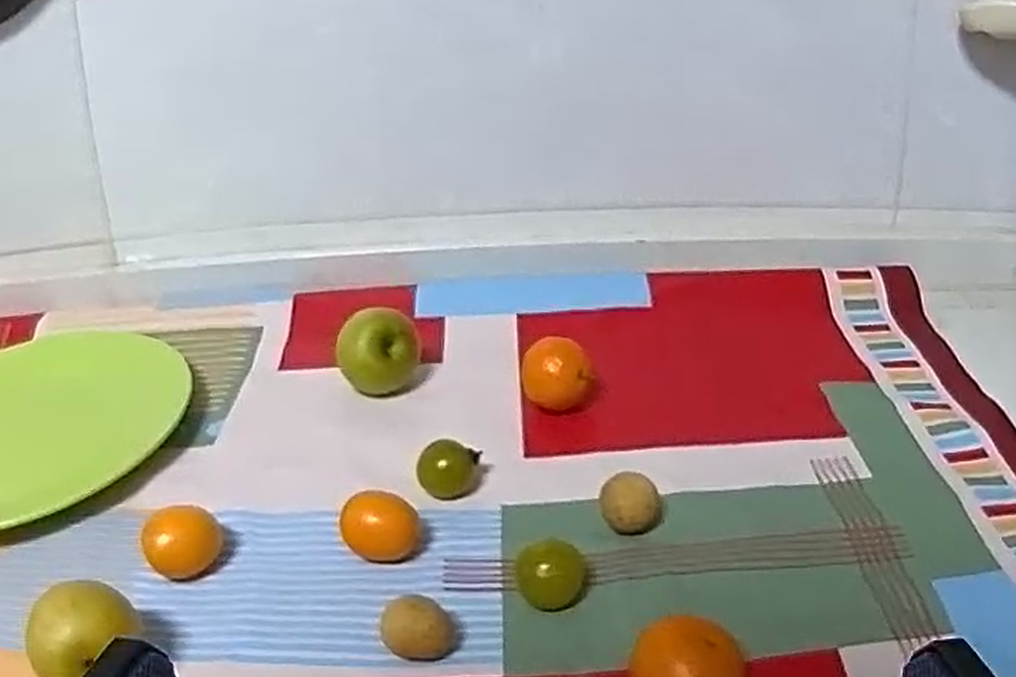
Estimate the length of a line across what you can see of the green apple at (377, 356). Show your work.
True size ≈ 5.1 cm
Endpoints: (377, 307), (377, 396)
Size in the image = 396 - 307 = 89 px
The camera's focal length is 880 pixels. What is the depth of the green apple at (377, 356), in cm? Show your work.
Depth = focal length · true size / size in the image = 880 · 5.1 / 89 = 50.4 cm
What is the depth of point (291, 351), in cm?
55.3
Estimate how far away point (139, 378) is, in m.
0.508
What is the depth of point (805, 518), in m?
0.398
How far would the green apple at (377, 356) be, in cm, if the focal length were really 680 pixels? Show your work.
Depth = focal length · true size / size in the image = 680 · 5.1 / 89 = 39.0 cm
